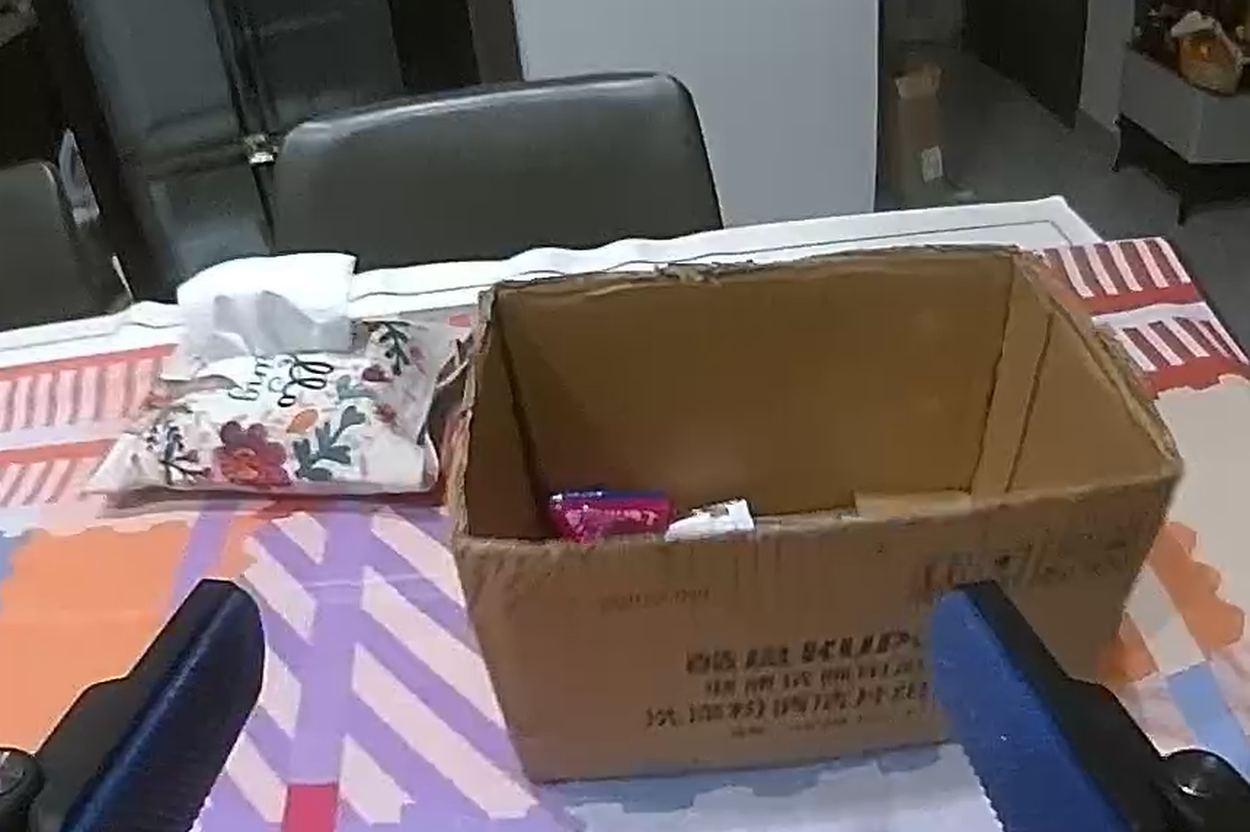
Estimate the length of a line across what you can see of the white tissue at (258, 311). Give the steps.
Real span ≈ 5.6 cm
Endpoints: (250, 258), (265, 353)
Span in the image = √((265 - 250)² + (353 - 258)²) = 96 px
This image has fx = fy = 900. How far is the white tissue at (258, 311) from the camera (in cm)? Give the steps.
Depth = focal length × real span / span in the image = 900 × 5.6 / 96 = 52.5 cm
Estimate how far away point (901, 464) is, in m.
0.419
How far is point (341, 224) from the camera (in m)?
0.737
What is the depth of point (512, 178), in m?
0.733
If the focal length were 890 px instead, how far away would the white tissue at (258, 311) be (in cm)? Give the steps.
Depth = focal length × real span / span in the image = 890 × 5.6 / 96 = 51.9 cm
